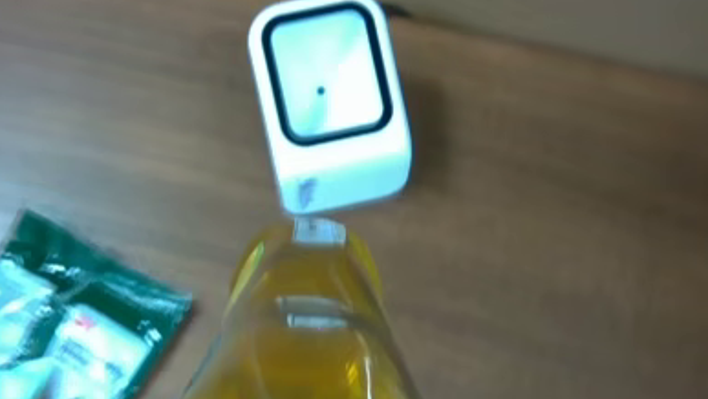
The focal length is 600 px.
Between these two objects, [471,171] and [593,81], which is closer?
[471,171]

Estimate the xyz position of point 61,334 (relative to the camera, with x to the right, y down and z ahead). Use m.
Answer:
(-0.195, 0.089, 0.373)

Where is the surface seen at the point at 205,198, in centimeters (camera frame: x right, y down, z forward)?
(-10.9, 0.0, 42.7)

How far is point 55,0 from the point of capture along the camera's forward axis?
1.567 feet

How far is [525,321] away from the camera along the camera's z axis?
0.412m

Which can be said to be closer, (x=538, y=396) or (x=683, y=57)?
(x=538, y=396)

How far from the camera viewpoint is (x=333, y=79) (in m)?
0.382

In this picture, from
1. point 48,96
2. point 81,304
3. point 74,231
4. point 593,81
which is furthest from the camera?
point 593,81

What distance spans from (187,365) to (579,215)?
0.296 m

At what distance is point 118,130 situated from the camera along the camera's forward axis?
0.442 meters

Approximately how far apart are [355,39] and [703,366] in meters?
0.317

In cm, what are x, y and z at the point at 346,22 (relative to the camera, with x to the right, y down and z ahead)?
(-0.6, -11.1, 38.6)

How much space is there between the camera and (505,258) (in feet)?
1.398

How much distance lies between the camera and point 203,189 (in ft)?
1.409

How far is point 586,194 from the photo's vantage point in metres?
0.447

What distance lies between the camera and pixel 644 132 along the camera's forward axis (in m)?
0.468

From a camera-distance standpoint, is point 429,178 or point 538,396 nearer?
point 538,396

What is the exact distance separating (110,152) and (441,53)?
266 millimetres

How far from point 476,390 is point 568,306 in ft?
0.288

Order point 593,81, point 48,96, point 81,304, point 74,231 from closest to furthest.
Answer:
point 81,304 → point 74,231 → point 48,96 → point 593,81

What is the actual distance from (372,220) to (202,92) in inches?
6.50

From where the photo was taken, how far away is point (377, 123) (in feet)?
1.257

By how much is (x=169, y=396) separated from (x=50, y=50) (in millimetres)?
289
